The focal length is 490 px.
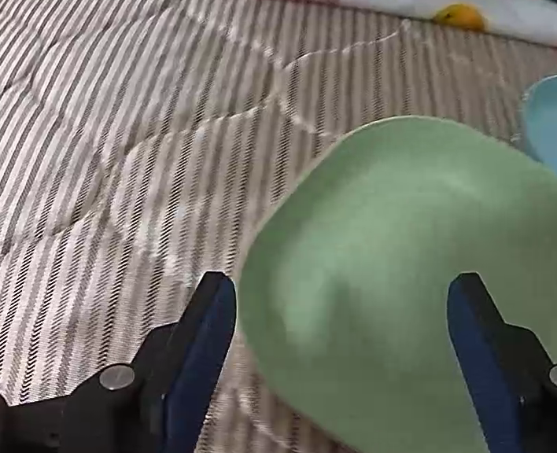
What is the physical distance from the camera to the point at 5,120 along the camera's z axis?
0.24 m

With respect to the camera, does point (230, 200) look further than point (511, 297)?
Yes

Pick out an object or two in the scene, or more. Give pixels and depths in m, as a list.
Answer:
- green plate (433, 299): 0.195 m

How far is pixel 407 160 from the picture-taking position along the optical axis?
0.709 feet

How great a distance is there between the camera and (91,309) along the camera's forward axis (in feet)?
0.64

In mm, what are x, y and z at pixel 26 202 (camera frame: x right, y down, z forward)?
(-125, -8, 216)

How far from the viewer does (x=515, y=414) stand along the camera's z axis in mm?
70

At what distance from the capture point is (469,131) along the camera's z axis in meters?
0.20

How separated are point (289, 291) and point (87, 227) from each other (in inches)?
3.87

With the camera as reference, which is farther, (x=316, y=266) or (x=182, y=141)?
(x=182, y=141)

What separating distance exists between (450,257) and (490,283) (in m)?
0.02

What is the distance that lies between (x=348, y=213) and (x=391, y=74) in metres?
0.11

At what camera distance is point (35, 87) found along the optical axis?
252mm

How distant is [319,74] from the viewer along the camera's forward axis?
26.7 cm

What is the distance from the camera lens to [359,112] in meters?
0.25

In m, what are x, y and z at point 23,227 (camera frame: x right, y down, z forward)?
(-0.124, 0.004, 0.211)

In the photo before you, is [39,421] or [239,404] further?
[239,404]

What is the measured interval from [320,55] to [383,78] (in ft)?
0.13
